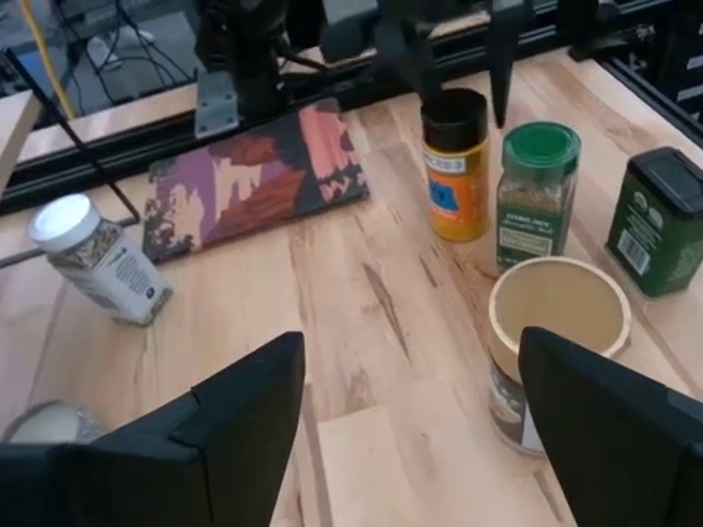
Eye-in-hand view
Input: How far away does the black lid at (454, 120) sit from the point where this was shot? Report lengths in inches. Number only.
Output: 11.8
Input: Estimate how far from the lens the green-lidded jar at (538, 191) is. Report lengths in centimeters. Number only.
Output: 27.7
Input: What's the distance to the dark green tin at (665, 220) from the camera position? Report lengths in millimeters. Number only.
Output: 268
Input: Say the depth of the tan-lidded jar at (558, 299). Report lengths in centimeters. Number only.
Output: 20.9
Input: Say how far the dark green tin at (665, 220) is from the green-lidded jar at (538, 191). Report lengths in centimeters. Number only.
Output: 7.6
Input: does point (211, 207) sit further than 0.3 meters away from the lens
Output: yes
